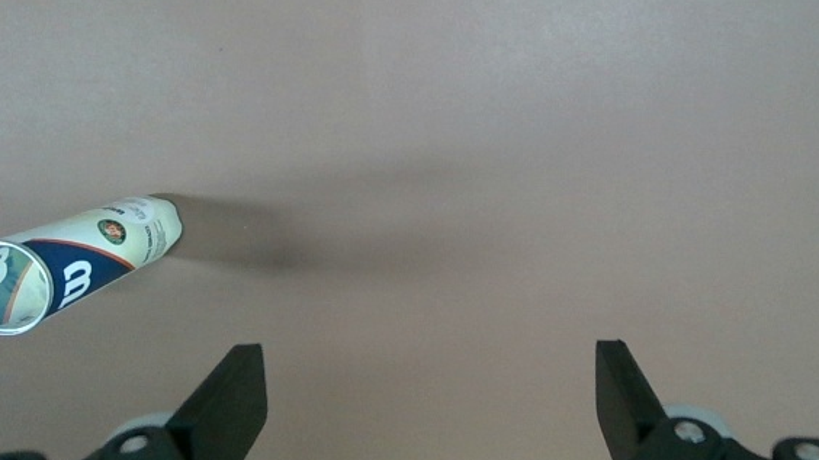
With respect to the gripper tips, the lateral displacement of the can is 0.318 m left.
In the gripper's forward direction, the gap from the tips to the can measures 0.277 m.
